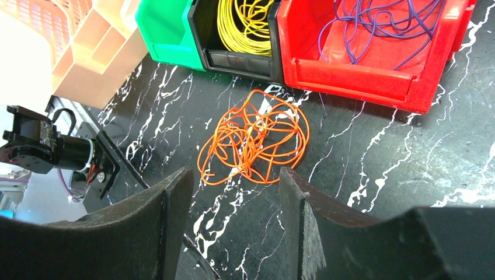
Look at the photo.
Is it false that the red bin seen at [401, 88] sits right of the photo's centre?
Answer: No.
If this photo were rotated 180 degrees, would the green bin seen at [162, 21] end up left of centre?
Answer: No.
